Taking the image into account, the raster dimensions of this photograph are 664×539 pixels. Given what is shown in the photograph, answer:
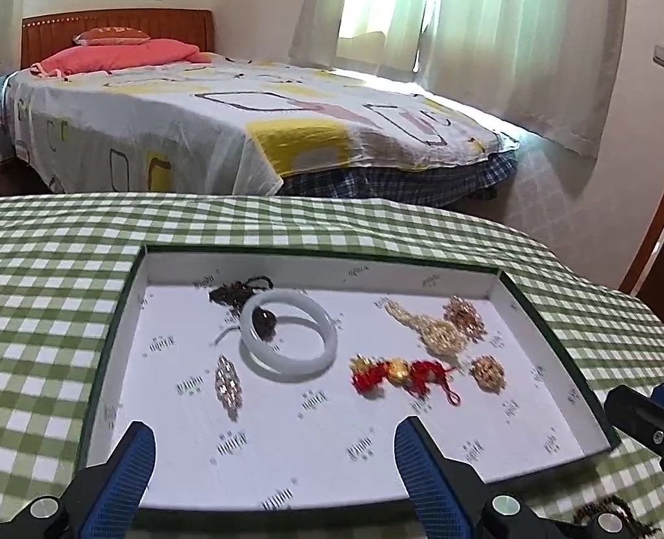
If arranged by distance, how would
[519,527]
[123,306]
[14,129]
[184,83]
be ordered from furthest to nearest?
[14,129] → [184,83] → [123,306] → [519,527]

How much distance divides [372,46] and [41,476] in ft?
6.65

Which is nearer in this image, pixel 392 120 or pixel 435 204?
pixel 392 120

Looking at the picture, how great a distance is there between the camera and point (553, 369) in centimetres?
28.5

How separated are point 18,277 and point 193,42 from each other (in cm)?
272.2

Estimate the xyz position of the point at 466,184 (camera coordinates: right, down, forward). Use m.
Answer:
(0.466, -0.300, 1.296)

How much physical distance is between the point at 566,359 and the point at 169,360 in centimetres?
30.0

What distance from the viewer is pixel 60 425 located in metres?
0.17

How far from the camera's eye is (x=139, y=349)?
23.5cm

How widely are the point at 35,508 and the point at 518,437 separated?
0.28 m

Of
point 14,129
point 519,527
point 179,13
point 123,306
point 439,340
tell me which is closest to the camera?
point 519,527

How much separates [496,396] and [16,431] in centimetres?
32.5

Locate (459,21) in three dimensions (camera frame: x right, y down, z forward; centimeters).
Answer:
(59.8, -111.5, 144.9)

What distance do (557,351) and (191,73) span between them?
143.1 cm

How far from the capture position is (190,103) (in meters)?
0.64

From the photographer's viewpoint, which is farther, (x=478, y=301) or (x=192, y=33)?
(x=192, y=33)

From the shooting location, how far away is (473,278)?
0.37 metres

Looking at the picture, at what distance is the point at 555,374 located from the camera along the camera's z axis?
0.925 feet

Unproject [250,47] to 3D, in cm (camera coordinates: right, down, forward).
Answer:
(-47.8, -150.2, 230.6)

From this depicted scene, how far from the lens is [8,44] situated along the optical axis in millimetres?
1321

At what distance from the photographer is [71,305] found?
25.8 cm

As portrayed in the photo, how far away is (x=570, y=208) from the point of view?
1525mm

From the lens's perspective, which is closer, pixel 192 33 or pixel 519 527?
pixel 519 527
